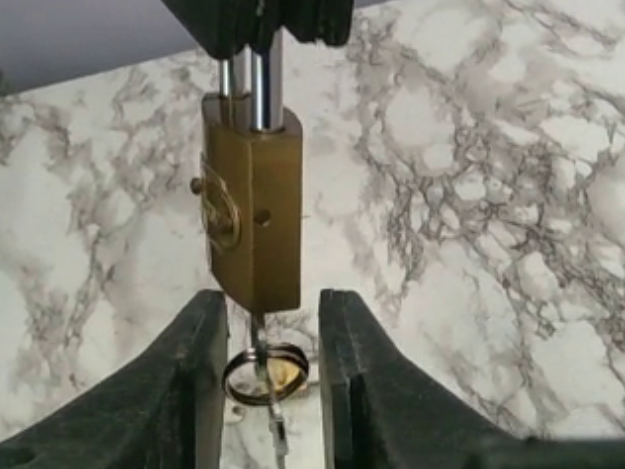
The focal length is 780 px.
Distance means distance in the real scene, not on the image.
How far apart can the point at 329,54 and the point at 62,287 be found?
1.052 feet

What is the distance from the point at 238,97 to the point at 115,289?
1.455 feet

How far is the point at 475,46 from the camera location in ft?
2.231

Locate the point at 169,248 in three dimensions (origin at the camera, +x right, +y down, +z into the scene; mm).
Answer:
(-101, 9, 549)

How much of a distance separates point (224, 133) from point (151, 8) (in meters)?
0.692

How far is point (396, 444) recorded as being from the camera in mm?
76

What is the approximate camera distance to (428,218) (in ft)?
1.749

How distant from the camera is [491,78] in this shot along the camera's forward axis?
2.104 ft

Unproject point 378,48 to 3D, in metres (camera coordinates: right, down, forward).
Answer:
(0.060, -0.168, 0.700)

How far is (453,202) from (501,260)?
0.063 m

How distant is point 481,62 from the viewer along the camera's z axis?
0.660m

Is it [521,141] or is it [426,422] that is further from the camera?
[521,141]

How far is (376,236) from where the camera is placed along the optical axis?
52.7 centimetres

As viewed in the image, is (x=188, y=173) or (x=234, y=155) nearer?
(x=234, y=155)

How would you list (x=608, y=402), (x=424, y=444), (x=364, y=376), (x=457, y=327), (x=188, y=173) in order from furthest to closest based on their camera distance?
(x=188, y=173) → (x=457, y=327) → (x=608, y=402) → (x=364, y=376) → (x=424, y=444)

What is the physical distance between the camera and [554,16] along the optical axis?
0.697 meters

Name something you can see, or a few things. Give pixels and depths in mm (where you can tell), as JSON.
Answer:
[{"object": "key", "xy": [258, 343]}, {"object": "padlock", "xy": [250, 212], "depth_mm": 105}]

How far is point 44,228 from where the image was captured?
583 mm
